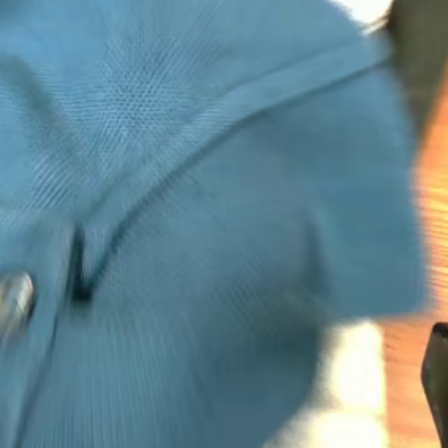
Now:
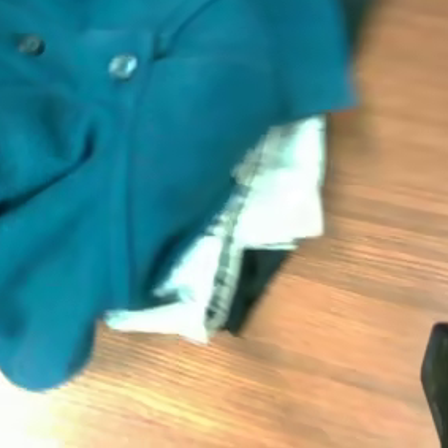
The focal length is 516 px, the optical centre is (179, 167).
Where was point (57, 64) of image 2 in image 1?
out of view
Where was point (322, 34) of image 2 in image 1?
[387, 185]
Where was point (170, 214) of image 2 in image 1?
out of view
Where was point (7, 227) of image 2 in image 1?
out of view
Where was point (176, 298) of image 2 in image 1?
out of view
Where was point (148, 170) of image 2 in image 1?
out of view
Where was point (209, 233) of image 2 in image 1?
out of view
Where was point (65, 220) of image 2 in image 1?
out of view
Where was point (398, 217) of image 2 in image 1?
out of view
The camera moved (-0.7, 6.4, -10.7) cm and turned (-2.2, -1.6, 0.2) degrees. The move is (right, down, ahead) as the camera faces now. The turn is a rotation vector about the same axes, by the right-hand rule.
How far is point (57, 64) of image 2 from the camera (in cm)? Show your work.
Same point in image 1: out of view, so can't triangulate
Estimated depth ≈ 23.1 cm
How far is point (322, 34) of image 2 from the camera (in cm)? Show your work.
Same point in image 1: (387, 185)
Lens distortion: small
Without the rotation = (387, 185) rotated by (2.2, 1.6, -0.2) degrees = (404, 165)
Disparity in y = 165 − 34 = 131 px
Pixels from centre = 165 − 167 = -2 px
Depth = (focal length × move down − pixels from centre × move ahead) ÷ disparity = (516 × 6.4 − (-2) × (-10.7)) ÷ 131 = (3302.4 − 21.4) ÷ 131 = 3281 ÷ 131 = 25.0 cm
